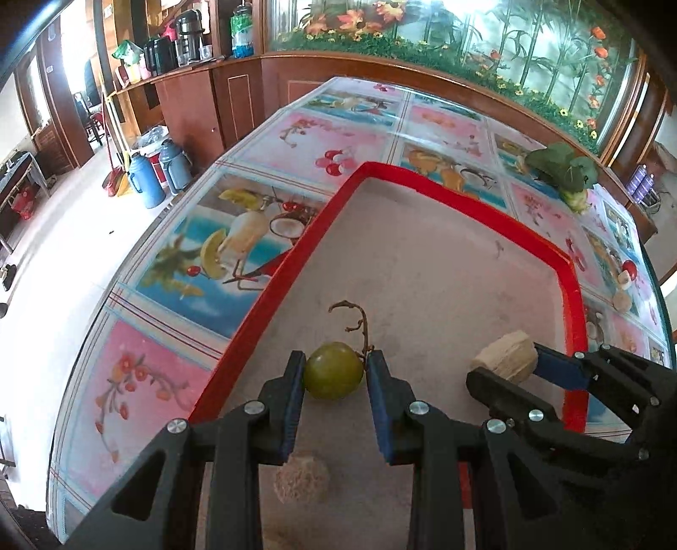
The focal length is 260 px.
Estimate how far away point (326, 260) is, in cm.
15.7
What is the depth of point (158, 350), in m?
0.12
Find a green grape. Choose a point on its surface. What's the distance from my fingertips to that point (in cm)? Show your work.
Where the fingertips would meet: at (334, 359), depth ≈ 13.1 cm
Green grape: at (334, 371), depth ≈ 10.4 cm
Forward = object depth − fingertip depth = 10.4 − 13.1 = -2.7 cm
Right of the fingertips ≈ 0.0 cm
Down from the fingertips ≈ -0.2 cm
Total distance = √(forward² + right² + down²) = √((-2.7)² + 0.0² + (-0.2)²) = 2.7 cm
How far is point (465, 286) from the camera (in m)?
0.16
